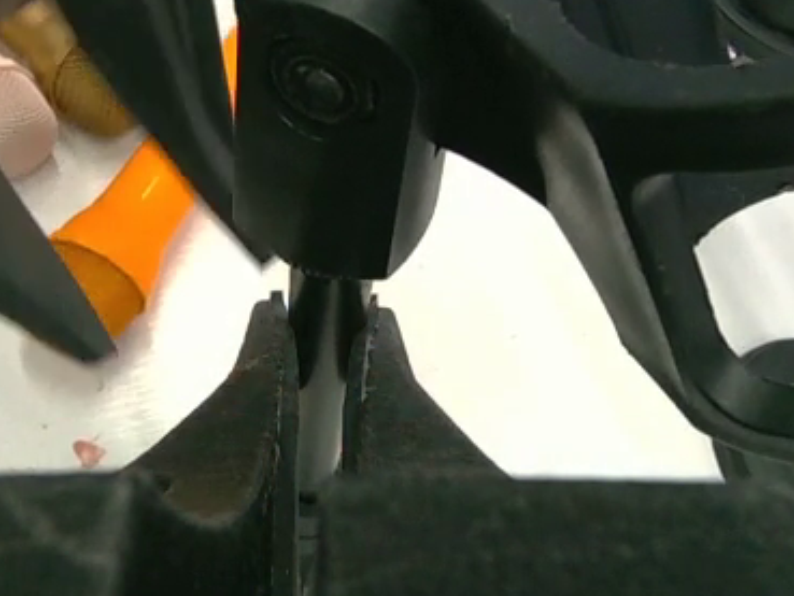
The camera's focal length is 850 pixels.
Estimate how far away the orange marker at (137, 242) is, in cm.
34.7
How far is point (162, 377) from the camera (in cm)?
35.5
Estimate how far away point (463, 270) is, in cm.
41.2
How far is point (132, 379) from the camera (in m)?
0.352
